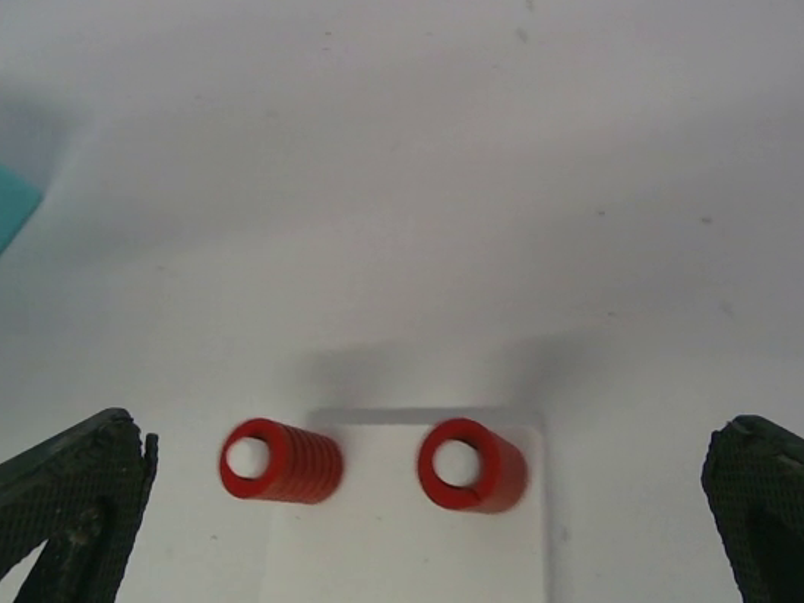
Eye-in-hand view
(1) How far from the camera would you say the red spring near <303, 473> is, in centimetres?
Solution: The red spring near <303, 473> sits about 23.3 centimetres away.
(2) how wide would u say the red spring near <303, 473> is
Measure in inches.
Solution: It measures about 1.1 inches.
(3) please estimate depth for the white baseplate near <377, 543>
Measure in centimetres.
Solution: About 24.7 centimetres from the camera.
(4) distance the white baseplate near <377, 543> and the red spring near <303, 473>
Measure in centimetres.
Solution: 4.7 centimetres or so.
